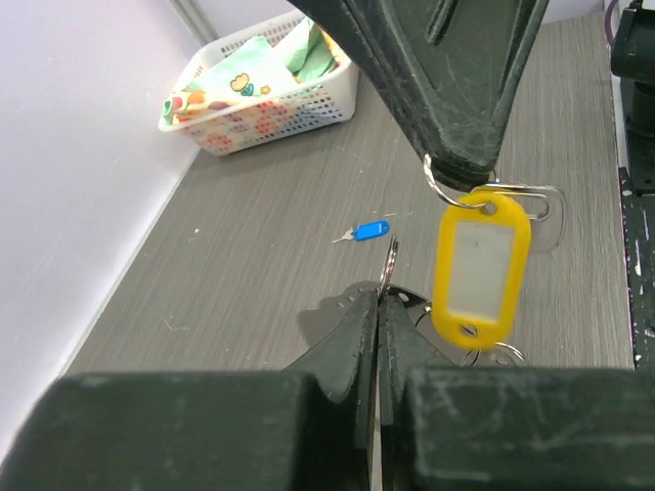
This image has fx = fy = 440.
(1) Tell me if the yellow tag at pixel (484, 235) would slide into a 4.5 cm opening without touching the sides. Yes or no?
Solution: Yes
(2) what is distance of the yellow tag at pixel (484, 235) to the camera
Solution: 10.6 cm
